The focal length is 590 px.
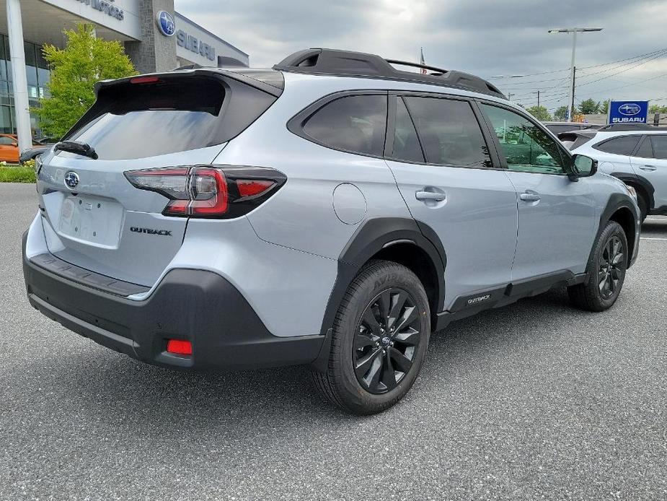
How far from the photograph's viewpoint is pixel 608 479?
253 centimetres

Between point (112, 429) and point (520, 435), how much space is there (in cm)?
200

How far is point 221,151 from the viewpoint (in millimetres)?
2467

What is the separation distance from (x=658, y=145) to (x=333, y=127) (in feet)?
29.4

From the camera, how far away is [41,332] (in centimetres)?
436

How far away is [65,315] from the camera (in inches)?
113

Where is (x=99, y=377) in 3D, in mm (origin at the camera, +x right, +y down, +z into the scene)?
(-1404, 758, 3562)

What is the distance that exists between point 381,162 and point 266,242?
2.84ft

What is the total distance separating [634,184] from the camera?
9906 millimetres

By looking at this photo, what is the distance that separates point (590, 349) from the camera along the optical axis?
4.20 m

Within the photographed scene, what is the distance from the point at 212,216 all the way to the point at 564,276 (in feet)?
10.2

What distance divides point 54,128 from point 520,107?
1868 cm

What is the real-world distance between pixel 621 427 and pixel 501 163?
1721 mm

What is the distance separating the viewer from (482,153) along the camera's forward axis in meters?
3.75

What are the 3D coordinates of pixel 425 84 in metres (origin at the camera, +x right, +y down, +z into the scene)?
(0.55, -0.99, 3.53)

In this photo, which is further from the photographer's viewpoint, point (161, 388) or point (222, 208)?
point (161, 388)

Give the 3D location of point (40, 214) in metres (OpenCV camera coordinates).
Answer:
(-1.66, -0.20, 3.36)

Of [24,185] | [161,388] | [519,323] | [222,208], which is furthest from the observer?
[24,185]

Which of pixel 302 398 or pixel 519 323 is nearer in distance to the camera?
pixel 302 398

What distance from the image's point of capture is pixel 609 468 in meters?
2.62

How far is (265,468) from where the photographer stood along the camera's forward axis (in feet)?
8.52

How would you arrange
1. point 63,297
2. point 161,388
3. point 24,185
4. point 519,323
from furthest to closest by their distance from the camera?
1. point 24,185
2. point 519,323
3. point 161,388
4. point 63,297

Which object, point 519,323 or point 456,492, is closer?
point 456,492
